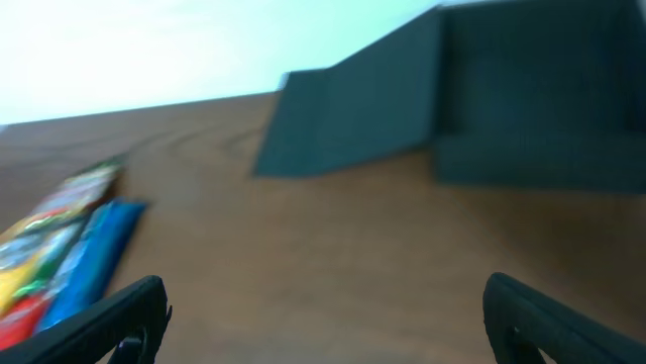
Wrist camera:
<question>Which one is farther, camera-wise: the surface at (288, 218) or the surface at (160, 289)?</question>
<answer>the surface at (288, 218)</answer>
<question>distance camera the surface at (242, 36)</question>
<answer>approximately 465 millimetres</answer>
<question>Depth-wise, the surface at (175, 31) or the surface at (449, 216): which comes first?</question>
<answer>the surface at (449, 216)</answer>
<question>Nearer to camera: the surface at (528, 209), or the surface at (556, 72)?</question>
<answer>the surface at (528, 209)</answer>
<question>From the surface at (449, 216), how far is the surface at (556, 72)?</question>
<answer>approximately 213 millimetres</answer>
